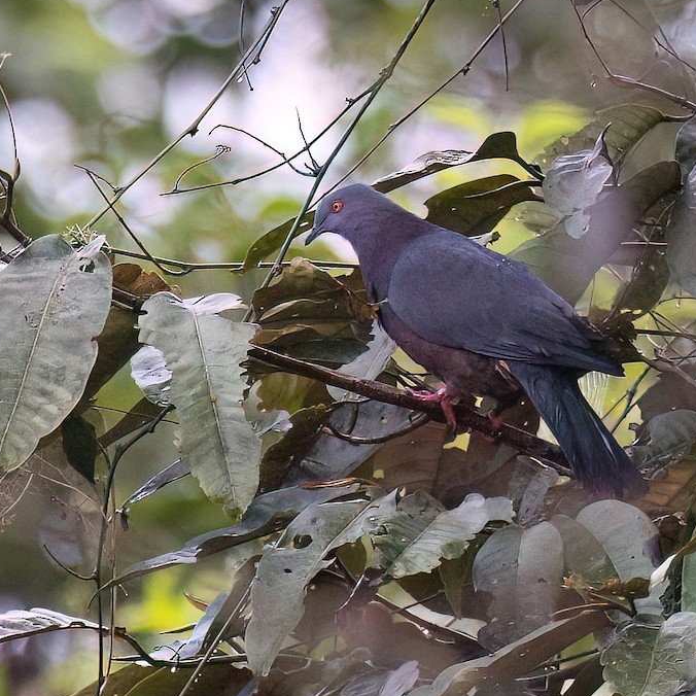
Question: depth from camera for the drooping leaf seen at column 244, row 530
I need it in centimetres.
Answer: 127.8 centimetres.

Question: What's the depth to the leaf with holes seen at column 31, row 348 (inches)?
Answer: 42.6 inches.

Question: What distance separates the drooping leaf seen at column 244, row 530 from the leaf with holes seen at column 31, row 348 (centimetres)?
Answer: 27.6 centimetres.

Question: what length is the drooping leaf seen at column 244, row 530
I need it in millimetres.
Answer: 197 millimetres.

